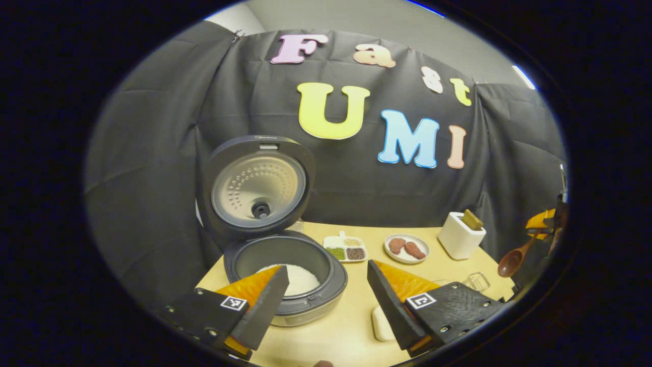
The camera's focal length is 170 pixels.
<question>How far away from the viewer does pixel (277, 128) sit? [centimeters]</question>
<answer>66.7 centimeters</answer>
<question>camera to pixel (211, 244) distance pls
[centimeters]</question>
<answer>76.1 centimeters</answer>
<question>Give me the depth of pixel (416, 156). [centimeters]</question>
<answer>74.0 centimeters</answer>
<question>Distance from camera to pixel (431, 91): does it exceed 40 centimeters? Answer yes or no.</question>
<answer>yes</answer>
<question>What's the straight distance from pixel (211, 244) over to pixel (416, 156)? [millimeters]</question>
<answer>1311 millimeters</answer>
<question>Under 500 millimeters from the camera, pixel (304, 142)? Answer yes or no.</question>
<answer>no</answer>
